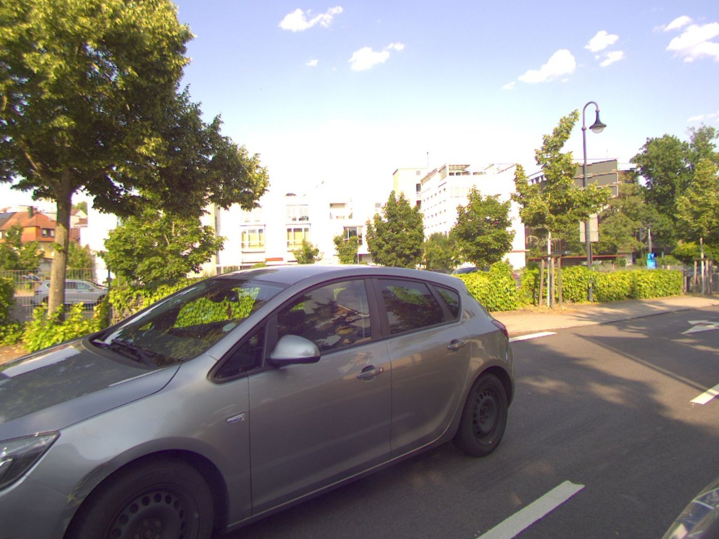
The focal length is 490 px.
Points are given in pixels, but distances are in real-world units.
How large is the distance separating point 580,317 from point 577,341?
391cm

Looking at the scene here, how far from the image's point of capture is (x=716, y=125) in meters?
84.1

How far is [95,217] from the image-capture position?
68217 mm

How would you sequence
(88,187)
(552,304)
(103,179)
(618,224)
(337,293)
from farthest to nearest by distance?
(618,224), (552,304), (103,179), (88,187), (337,293)

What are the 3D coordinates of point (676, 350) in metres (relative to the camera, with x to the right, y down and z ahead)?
(5.25, 1.30, 8.76)

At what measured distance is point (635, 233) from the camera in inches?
3293

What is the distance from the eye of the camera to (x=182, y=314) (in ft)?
11.8

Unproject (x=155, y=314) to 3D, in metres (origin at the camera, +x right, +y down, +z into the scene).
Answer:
(-1.55, 0.33, 3.59)

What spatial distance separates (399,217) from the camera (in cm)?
3362

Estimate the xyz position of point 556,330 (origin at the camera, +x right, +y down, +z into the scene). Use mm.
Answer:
(4203, 1269, 11063)

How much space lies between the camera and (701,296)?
21132mm

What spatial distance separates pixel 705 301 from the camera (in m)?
18.7

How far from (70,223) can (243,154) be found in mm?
3481

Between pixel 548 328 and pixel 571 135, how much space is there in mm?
6555

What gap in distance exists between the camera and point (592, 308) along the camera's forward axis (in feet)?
50.2

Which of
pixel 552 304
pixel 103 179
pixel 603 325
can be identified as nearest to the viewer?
pixel 103 179

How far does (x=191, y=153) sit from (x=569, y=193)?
10.9 meters

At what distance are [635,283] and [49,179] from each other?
19889 mm

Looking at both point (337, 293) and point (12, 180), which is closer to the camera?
point (337, 293)

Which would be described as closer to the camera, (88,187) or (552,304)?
(88,187)

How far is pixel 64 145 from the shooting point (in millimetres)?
7305

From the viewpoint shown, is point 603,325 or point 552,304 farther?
point 552,304

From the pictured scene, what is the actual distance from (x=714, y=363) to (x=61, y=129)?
1042 cm
